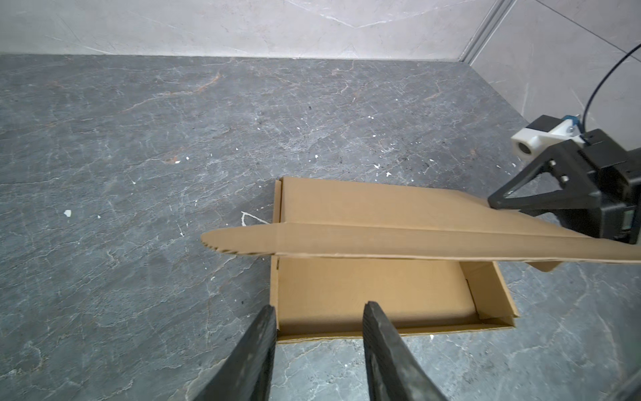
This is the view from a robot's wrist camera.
| nearer to lens (pixel (527, 86) / pixel (126, 237)) | Pixel (126, 237) |
| distance from camera to pixel (575, 218) | 24 cm |
| distance from pixel (336, 15) to pixel (504, 121) | 49 cm |
| pixel (102, 203) camera depth | 28 cm |
| closest between pixel (529, 357) and pixel (336, 15) | Pixel (529, 357) |
| pixel (504, 121) observed depth | 57 cm |
